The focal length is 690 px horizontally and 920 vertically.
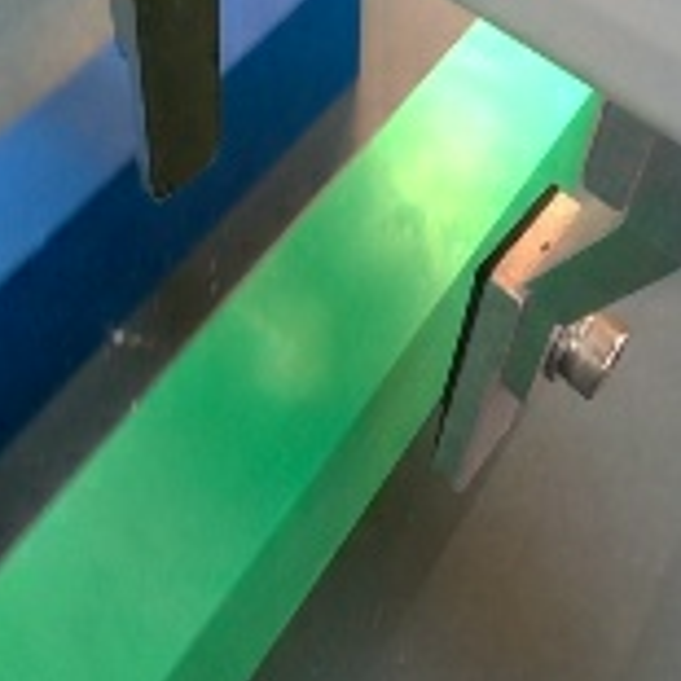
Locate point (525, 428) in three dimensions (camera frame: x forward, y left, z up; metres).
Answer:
(0.185, -0.048, -0.018)

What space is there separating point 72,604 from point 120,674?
0.015m

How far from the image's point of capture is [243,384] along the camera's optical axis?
14.5cm

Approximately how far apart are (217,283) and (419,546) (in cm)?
8.7

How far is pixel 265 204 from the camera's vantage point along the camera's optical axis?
227mm

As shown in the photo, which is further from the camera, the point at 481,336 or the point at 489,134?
the point at 489,134

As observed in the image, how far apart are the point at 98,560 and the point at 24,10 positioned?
16.2cm

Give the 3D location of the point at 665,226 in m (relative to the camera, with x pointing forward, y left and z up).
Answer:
(0.094, -0.041, 0.011)

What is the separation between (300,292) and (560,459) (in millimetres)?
75

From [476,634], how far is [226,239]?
118 mm

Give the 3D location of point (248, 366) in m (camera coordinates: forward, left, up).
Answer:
(0.148, 0.020, -0.004)

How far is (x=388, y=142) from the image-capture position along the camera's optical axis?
183mm

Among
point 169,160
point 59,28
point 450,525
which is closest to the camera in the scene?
point 169,160

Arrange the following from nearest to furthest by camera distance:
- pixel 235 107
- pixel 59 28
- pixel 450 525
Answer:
pixel 450 525, pixel 235 107, pixel 59 28

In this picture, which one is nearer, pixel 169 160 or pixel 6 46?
pixel 169 160

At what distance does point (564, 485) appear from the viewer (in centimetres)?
17.7

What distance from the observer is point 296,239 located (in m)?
0.166

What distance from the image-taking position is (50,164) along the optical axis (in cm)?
18.0

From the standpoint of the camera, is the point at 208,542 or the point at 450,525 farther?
the point at 450,525

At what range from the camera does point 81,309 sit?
18.6cm

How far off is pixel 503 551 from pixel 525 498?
0.51 inches

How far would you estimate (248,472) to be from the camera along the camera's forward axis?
0.442 feet

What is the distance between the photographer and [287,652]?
0.505ft
